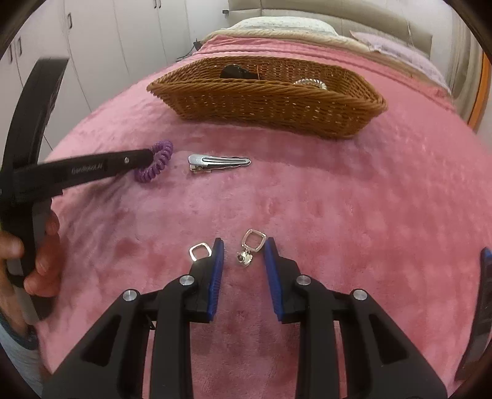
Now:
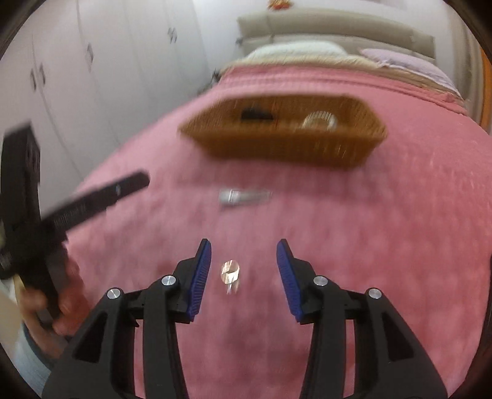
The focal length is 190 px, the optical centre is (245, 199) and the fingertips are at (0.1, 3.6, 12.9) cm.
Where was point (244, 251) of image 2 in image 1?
[218, 227]
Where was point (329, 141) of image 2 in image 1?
[324, 104]
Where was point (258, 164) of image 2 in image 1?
[236, 128]
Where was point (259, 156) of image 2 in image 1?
[238, 120]
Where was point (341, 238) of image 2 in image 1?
[334, 215]
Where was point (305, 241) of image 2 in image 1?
[292, 217]
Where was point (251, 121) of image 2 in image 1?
[232, 79]
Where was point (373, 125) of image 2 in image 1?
[370, 96]
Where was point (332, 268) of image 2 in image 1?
[325, 252]
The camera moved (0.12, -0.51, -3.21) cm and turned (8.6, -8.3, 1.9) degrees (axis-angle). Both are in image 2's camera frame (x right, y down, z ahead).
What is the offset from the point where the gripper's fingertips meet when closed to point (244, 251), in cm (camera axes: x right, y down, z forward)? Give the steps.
In image 1: (218, 227)
Lens distortion: small
With the camera's turn undone = (218, 227) rotated by (-8.6, 8.3, -1.9) degrees = (247, 257)
Parallax in y = 257 − 251 = 6 px, too small to triangulate
Depth ≈ 16.2 cm
Right of the camera = (x − centre x) × depth ÷ focal length = (244 − 245) × 16.2 ÷ 190 = -0.1 cm
Down from the camera = (y − centre y) × depth ÷ focal length = (251 − 199) × 16.2 ÷ 190 = 4.4 cm
Offset = (right, down, depth) − fingertips = (-0.1, 4.4, 16.2) − (0.1, 3.6, 12.9) = (-0.2, 0.8, 3.3) cm
Would the fingertips close on that exact spot? no
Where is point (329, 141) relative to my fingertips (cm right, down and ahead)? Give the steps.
In image 1: (324, 104)
Lens distortion: large, but it mostly cancels out here
With the camera's turn undone = (324, 104) rotated by (-8.6, 8.3, -1.9) degrees = (349, 129)
Parallax in x = 349 − 329 = 20 px
Pixels from centre = 349 − 245 = 104 px
Depth = (focal length × move right − pixels from centre × move ahead) ÷ parallax = (190 × 0.12 − 104 × (-3.21)) ÷ 20 = (22.8 − (-333.84)) ÷ 20 = 356.64 ÷ 20 = 17.8 cm
Right of the camera ≈ 8.9 cm
Down from the camera ≈ -6.2 cm
Offset = (right, down, depth) − fingertips = (8.9, -6.2, 17.8) − (0.1, 3.6, 12.9) = (8.8, -9.8, 4.9) cm
Would the fingertips close on that exact spot? no
